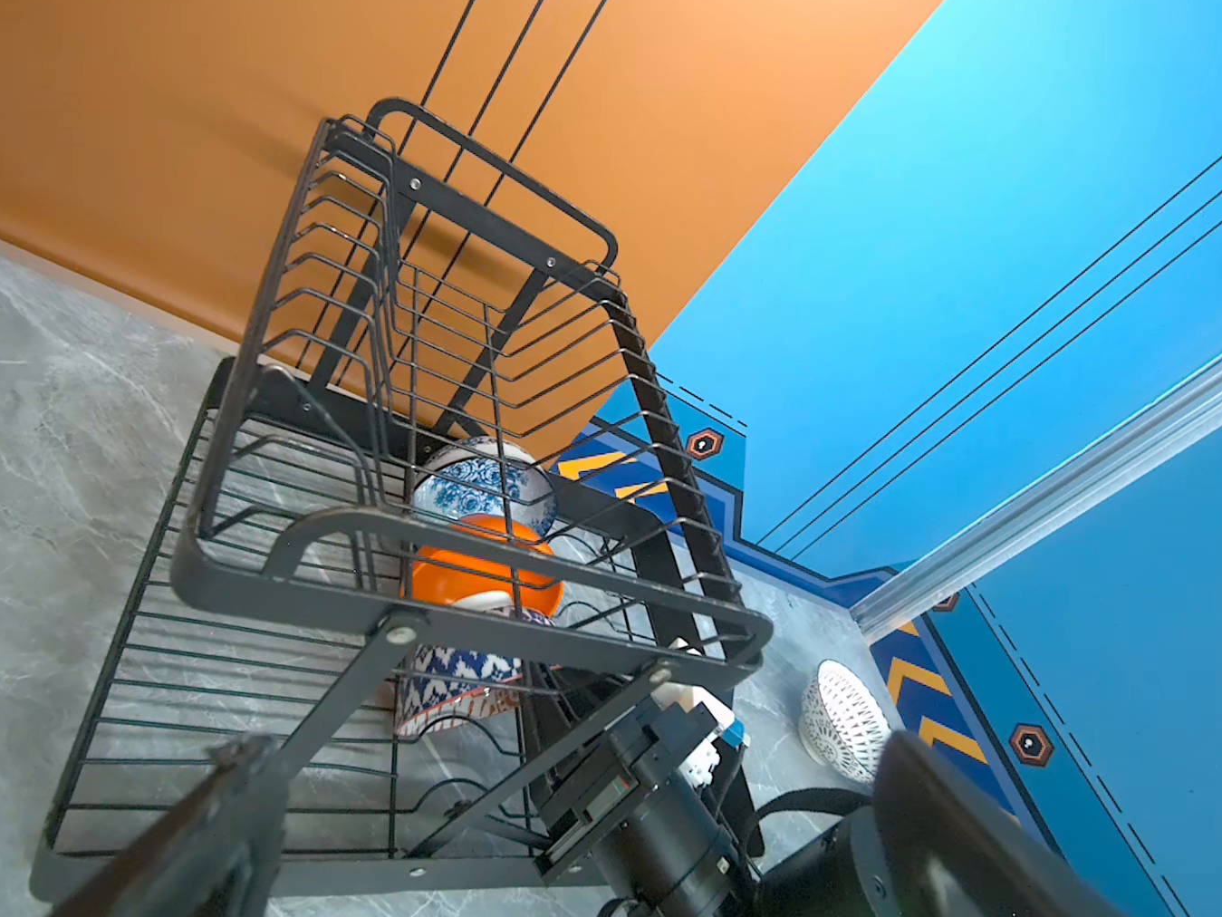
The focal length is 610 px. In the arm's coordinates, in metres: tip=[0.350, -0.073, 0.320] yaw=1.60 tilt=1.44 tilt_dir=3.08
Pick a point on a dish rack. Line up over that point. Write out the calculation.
Dish rack: at (302, 588)
Going straight down, the gripper lands: below the picture
Gap right in the picture ≈ -0.041 m
Gap up in the picture ≈ 0.054 m
Picture right, in the arm's axes = (cos(yaw), sin(yaw)) = (cos(1.60), sin(1.60)) = (-0.029, 1.000)
Picture up, in the arm's axes = (-sin(yaw), cos(yaw)) = (-1.000, -0.029)
Move = gap right * picture right + gap up * picture up = -0.041 * (-0.029, 1.000) + 0.054 * (-1.000, -0.029) = (-0.053, -0.043) m
Goal = tip + move = (0.350, -0.073) + (-0.053, -0.043) = (0.297, -0.116) m
Length of the move = sqrt((-0.053)^2 + (-0.043)^2) = 0.068 m
Lined up to begin with (within 0.02 m)? 0.068 >= 0.02, so no
